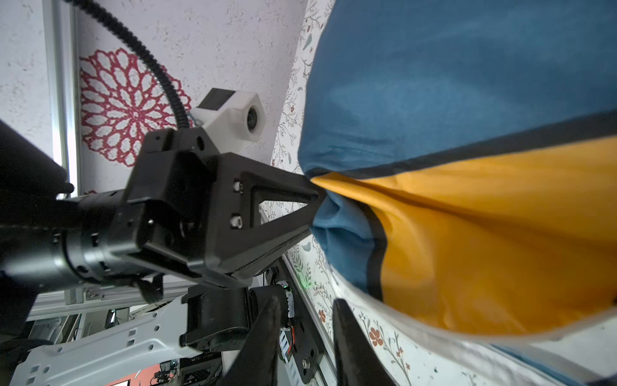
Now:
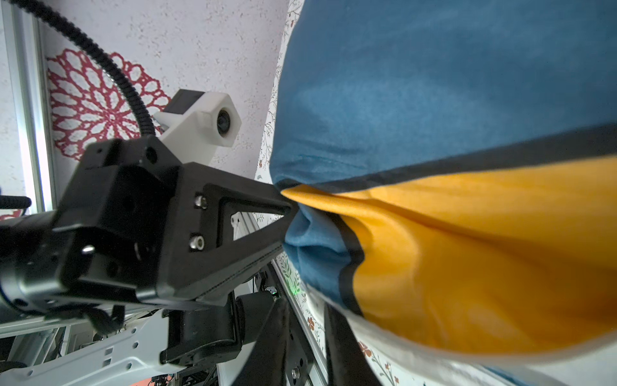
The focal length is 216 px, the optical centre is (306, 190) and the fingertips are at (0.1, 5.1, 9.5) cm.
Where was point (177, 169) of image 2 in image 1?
[217, 158]
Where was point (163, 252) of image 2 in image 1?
[209, 228]
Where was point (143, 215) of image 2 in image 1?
[191, 196]
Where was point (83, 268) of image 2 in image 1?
[149, 235]
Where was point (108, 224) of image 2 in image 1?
[169, 199]
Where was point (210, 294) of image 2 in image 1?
[243, 270]
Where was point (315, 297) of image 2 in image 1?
[340, 281]
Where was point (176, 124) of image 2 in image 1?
[212, 119]
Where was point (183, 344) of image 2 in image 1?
[200, 329]
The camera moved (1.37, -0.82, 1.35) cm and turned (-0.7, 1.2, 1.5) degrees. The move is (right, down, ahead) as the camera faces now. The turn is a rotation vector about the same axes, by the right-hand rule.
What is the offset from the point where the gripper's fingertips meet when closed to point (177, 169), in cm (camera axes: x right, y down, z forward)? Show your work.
Same point in image 1: (217, 158)
Lens distortion: small
Without the rotation = (217, 158) rotated by (0.7, -1.2, -1.5) degrees = (211, 157)
Parallax in x = 211 - 177 = 34 px
Pixels from centre = 211 - 306 = -95 px
Depth = (focal length * move right - pixels from centre * move ahead) / parallax = (216 * 1.37 - (-95) * 1.35) / 34 = (295.92 - (-128.25)) / 34 = 424.17 / 34 = 12.5 cm
Right of the camera = (x - centre x) * depth / focal length = (177 - 306) * 12.5 / 216 = -7.5 cm
Down from the camera = (y - centre y) * depth / focal length = (169 - 190) * 12.5 / 216 = -1.2 cm
From the fingertips = (right, down, depth) - fingertips = (-7.5, -1.2, 12.5) - (0.1, 5.1, 9.5) = (-7.6, -6.3, 3.0) cm
Between the fingers? no
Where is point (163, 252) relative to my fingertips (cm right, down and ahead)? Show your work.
Same point in image 1: (209, 228)
Lens distortion: small
Without the rotation = (209, 228) rotated by (0.7, -1.2, -1.5) degrees = (205, 228)
Parallax in x = 205 - 163 = 42 px
Pixels from centre = 205 - 306 = -101 px
Depth = (focal length * move right - pixels from centre * move ahead) / parallax = (216 * 1.37 - (-101) * 1.35) / 42 = (295.92 - (-136.35)) / 42 = 432.27 / 42 = 10.3 cm
Right of the camera: about -6.8 cm
Down from the camera: about 2.8 cm
From the fingertips = (right, down, depth) - fingertips = (-6.8, 2.8, 10.3) - (0.1, 5.1, 9.5) = (-6.9, -2.3, 0.8) cm
Between the fingers? no
